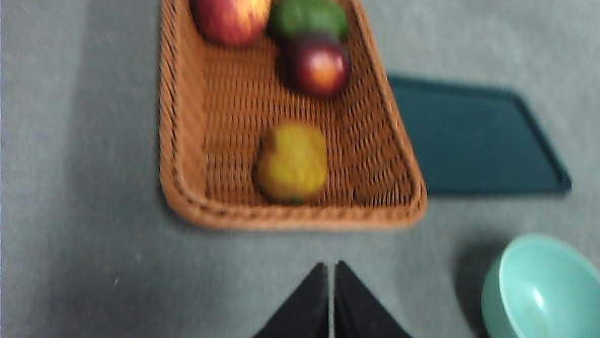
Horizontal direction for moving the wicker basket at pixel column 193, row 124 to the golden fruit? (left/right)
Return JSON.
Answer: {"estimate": "right"}
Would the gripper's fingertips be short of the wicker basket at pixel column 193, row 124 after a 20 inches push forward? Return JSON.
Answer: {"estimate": false}
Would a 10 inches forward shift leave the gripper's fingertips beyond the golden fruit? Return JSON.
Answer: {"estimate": true}
